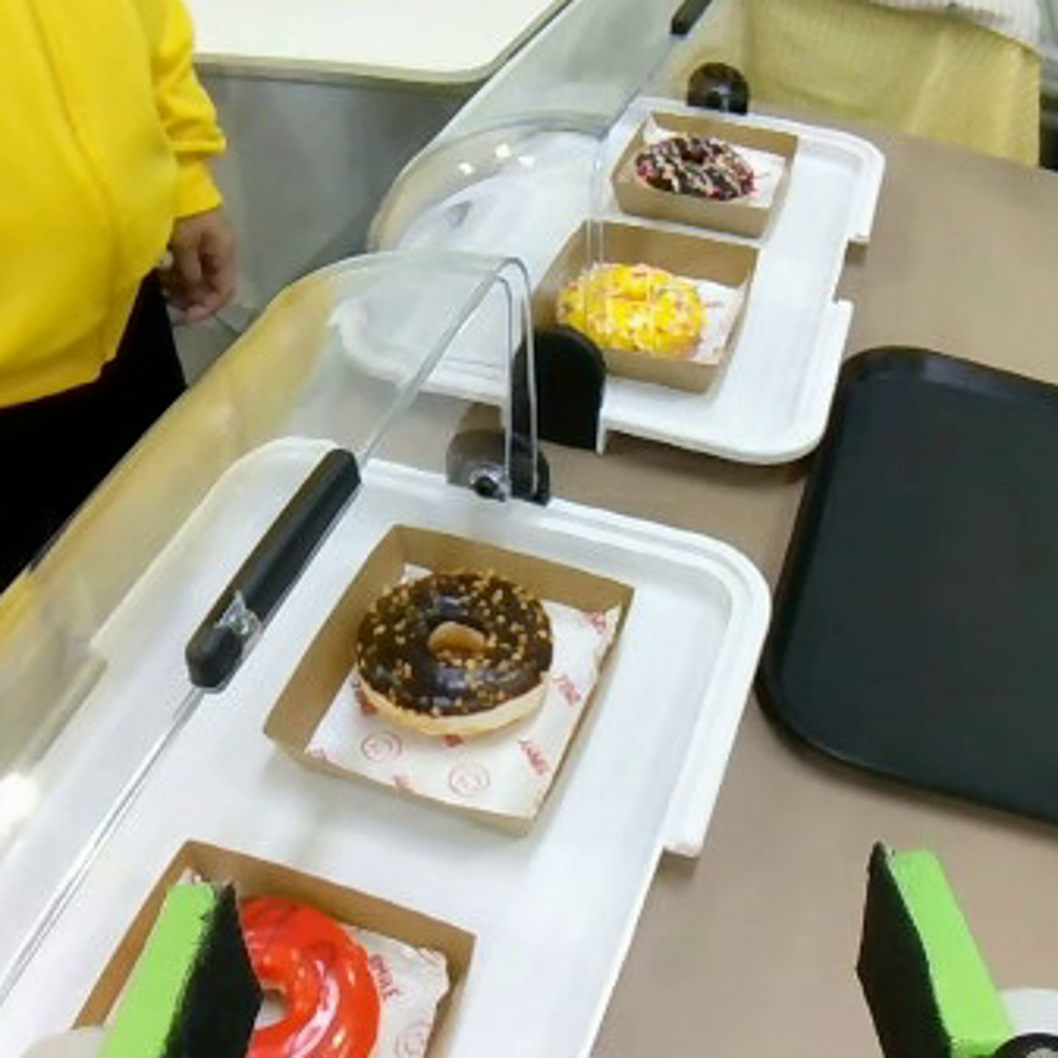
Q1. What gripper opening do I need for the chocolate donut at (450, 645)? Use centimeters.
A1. The chocolate donut at (450, 645) is roughly 8.9 centimeters across.

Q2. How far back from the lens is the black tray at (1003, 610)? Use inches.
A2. The distance between the lens and the black tray at (1003, 610) is 22.4 inches.

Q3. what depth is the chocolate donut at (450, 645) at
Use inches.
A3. From where the picture was taken, the chocolate donut at (450, 645) is about 20.8 inches away.

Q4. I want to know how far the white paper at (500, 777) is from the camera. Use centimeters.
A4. The white paper at (500, 777) is at a depth of 50.4 centimeters.

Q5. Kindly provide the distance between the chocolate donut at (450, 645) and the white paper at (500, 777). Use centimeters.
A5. The chocolate donut at (450, 645) and the white paper at (500, 777) are 6.7 centimeters apart.

